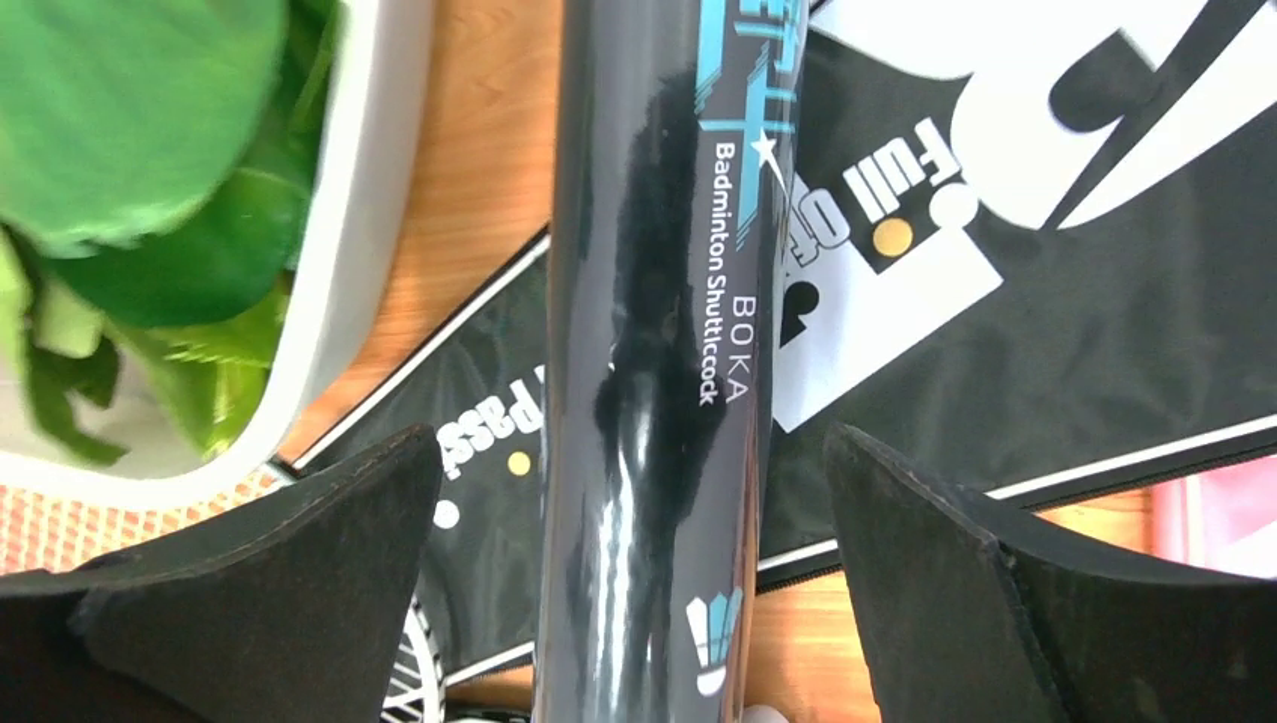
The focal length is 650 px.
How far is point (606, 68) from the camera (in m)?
0.164
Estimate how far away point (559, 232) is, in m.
0.178
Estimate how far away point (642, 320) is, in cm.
16.4
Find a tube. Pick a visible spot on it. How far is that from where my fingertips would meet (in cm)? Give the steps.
Where the fingertips would meet: at (606, 436), depth ≈ 14.9 cm
Tube: at (679, 68), depth ≈ 15.5 cm
Ahead = object depth - fingertip depth = 15.5 - 14.9 = 0.6 cm
Right of the fingertips ≈ 1.7 cm
Down from the fingertips ≈ -8.8 cm
Straight-line distance = √(ahead² + right² + down²) = √(0.6² + 1.7² + (-8.8)²) = 9.0 cm
